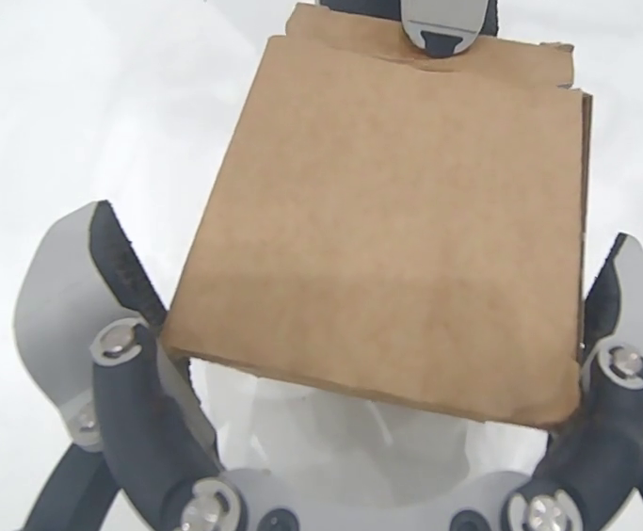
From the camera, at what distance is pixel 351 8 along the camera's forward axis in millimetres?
124

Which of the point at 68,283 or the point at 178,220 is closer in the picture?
the point at 68,283

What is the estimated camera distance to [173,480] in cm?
6.8

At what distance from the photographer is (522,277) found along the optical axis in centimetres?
9.1

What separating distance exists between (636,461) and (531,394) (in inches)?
0.81

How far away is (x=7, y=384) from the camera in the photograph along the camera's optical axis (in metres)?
0.18

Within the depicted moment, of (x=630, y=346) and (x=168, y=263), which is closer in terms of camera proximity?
(x=630, y=346)

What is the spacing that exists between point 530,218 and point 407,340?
0.04 m

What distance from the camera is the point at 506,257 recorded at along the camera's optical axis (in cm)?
9.3

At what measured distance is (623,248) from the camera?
0.10 meters

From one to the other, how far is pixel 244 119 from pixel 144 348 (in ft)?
0.19

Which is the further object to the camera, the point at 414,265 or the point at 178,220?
the point at 178,220

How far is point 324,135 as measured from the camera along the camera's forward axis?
10.7cm

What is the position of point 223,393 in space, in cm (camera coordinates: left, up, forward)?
(3.4, -4.4, 16.9)

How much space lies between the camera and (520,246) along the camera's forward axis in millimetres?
93

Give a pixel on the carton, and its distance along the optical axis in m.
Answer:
[387, 236], 0.097 m

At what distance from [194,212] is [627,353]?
0.16 m

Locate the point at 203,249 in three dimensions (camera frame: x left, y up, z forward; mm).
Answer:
(25, 3, 100)
